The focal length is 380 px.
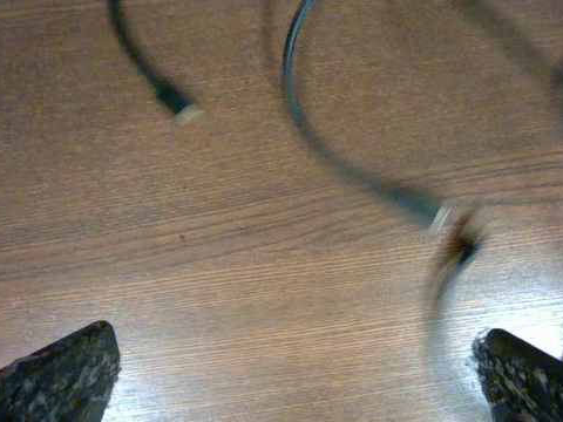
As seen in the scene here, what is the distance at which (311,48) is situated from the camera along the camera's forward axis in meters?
0.244

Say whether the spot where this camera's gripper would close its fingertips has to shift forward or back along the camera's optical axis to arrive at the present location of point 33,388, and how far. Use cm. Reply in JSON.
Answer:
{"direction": "back", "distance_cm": 2.8}

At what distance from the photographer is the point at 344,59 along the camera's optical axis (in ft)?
0.798

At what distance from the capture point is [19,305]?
272 mm

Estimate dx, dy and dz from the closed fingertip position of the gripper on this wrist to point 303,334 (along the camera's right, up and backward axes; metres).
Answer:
(0.010, -0.051, -0.165)

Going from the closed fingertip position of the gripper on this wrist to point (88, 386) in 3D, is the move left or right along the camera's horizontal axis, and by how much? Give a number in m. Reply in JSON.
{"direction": "left", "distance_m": 0.047}

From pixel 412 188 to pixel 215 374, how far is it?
7.31 inches

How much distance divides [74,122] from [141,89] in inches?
1.96

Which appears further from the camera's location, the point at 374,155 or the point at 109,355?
the point at 374,155

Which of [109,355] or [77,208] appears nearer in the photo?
[109,355]

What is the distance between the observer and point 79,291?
26.8cm

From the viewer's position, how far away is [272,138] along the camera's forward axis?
251 millimetres

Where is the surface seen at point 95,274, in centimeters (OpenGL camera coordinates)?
(-12.6, -4.3, -26.7)

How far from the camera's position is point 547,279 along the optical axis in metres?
0.246

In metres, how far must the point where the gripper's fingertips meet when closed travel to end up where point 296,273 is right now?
0.162

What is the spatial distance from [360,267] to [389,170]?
0.068 metres

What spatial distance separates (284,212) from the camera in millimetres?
254

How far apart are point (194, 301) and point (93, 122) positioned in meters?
0.136

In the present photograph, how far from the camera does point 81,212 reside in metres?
0.264

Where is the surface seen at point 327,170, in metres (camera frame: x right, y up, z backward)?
(0.031, 0.027, -0.250)

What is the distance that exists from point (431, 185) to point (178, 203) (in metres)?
0.168

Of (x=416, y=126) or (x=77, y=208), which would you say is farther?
(x=77, y=208)

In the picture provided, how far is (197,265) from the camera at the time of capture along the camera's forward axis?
261 millimetres

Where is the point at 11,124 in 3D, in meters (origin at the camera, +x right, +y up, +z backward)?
(-0.178, 0.057, -0.262)

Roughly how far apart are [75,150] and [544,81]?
31.2cm
